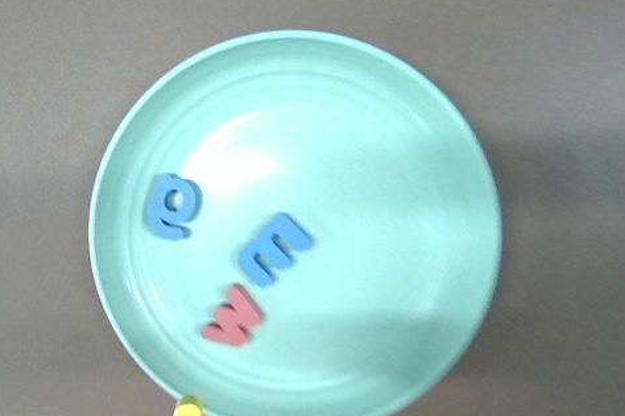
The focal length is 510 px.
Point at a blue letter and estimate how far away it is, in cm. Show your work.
Pixel: (281, 232)
Edge pixels: (248, 275), (297, 225)
Apparent size = sqrt((297 - 248)**2 + (275 - 225)**2) = 70 px
Physical size ~ 3.7 cm
Depth = focal length * physical size / apparent size = 510 * 3.7 / 70 = 27.0 cm
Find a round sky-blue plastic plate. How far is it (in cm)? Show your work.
Pixel: (310, 127)
Edge pixels: (150, 89), (440, 379)
Apparent size = sqrt((440 - 150)**2 + (379 - 89)**2) = 410 px
Physical size ~ 19.8 cm
Depth = focal length * physical size / apparent size = 510 * 19.8 / 410 = 24.6 cm
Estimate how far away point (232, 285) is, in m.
0.28
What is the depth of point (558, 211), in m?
0.25
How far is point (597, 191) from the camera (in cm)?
24.4
